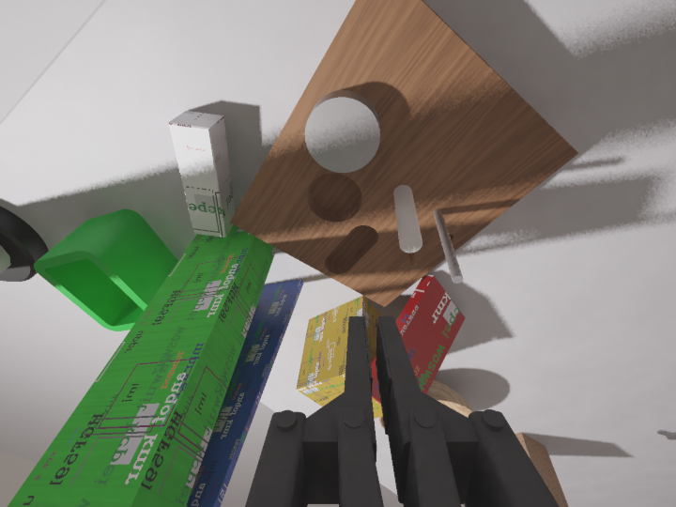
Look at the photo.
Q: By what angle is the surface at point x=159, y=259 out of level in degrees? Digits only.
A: 90
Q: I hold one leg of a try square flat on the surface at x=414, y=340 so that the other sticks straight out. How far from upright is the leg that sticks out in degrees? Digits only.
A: 51
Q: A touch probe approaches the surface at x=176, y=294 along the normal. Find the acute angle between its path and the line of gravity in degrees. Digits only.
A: 90
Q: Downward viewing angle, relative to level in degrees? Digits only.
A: 50
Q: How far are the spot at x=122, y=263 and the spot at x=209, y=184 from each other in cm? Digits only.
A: 10.3
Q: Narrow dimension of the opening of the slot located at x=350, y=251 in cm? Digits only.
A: 2.1
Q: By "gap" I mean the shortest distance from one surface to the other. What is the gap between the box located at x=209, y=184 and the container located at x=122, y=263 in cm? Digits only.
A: 5.7
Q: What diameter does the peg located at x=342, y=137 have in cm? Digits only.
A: 4.1
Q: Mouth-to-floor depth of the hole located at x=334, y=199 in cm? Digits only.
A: 1.4
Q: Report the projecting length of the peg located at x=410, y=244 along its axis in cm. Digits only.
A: 5.4
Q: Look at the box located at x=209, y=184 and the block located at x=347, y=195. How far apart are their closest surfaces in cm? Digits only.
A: 0.9
